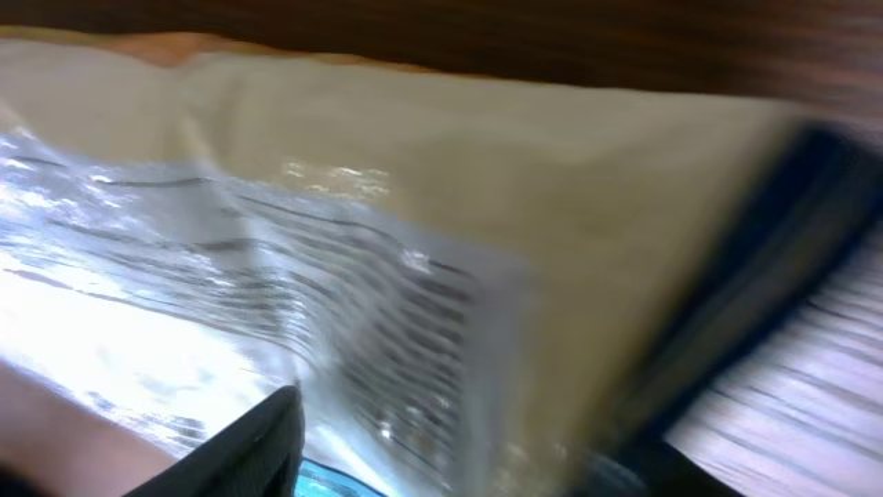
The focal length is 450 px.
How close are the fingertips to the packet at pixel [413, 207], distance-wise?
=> Approx. 4.4 centimetres
